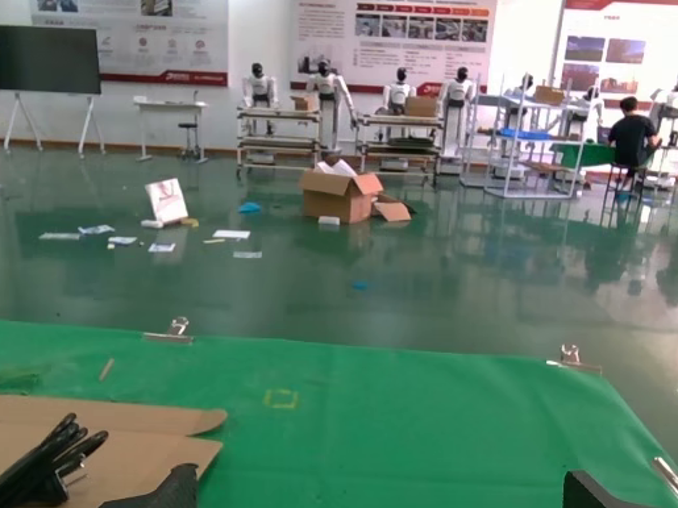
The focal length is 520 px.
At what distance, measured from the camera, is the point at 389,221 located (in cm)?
462.6

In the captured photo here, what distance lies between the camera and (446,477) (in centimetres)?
51.0

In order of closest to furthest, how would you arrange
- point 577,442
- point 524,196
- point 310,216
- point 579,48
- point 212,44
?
point 577,442, point 310,216, point 524,196, point 579,48, point 212,44

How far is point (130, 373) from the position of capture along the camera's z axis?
2.201 ft

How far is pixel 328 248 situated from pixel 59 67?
5786mm

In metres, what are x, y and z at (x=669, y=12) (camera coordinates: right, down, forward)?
(3.978, -2.911, 6.105)

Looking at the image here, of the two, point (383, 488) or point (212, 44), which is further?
point (212, 44)

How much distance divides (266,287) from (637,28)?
5.922m

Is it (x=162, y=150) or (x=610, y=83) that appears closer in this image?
(x=610, y=83)

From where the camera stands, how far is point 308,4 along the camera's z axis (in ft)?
22.053

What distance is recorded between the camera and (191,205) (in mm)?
4783

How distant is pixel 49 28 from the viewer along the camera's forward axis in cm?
719.2

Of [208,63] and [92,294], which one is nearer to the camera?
[92,294]

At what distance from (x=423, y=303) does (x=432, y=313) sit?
0.142 meters

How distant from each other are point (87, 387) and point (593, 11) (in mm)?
7248

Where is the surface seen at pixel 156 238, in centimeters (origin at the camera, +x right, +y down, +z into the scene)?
(-133.7, -11.0, 379.5)

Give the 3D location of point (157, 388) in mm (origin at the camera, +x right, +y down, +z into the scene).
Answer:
(-225, 168, 640)

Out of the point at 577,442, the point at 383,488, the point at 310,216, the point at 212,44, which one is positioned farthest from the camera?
the point at 212,44

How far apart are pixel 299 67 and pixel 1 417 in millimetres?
6919

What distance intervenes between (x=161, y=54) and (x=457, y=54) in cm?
400.9

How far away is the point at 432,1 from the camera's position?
6527 mm

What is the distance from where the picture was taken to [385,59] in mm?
6762

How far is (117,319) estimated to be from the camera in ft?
8.361
